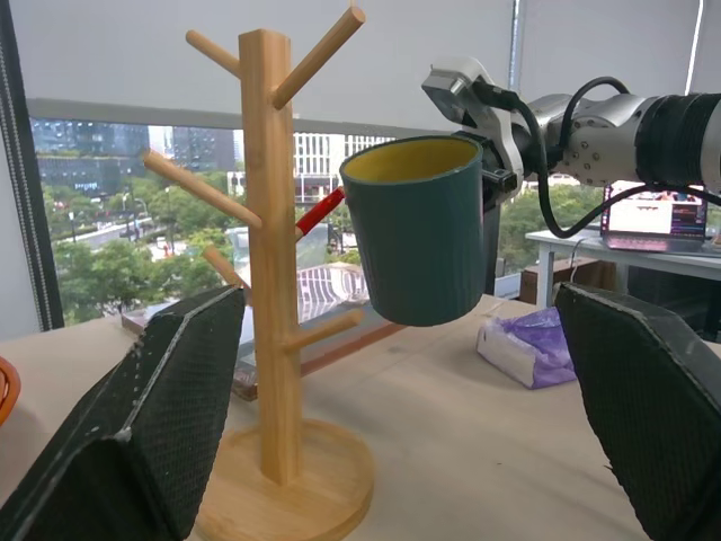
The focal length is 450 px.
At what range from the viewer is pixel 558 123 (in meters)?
0.35

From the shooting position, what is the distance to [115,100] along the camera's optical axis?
748 mm

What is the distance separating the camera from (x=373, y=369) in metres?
0.50

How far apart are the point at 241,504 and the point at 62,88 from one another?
72.2cm

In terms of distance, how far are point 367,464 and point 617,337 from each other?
27.5 cm

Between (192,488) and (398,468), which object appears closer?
(192,488)

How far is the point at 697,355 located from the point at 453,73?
0.28 m

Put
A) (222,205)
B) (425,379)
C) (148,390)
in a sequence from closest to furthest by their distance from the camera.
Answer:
(148,390) < (222,205) < (425,379)

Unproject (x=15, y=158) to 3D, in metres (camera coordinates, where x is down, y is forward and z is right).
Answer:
(-0.167, 0.642, -0.507)

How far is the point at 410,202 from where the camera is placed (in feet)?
0.79

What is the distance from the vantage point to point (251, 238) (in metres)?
0.25

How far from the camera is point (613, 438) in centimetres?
7.9

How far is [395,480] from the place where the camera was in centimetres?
31.8

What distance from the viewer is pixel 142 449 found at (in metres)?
0.06

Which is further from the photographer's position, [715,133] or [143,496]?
[715,133]

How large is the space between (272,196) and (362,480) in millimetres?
200

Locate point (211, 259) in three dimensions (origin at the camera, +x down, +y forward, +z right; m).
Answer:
(-0.007, 0.258, -0.087)

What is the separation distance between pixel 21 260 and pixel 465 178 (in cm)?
68.7

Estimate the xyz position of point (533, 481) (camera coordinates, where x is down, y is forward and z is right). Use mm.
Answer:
(150, 313, 123)

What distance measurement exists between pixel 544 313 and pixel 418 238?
0.956 feet

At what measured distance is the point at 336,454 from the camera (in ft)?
1.07

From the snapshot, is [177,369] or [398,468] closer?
[177,369]

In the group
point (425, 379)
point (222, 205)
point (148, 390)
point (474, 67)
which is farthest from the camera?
point (425, 379)
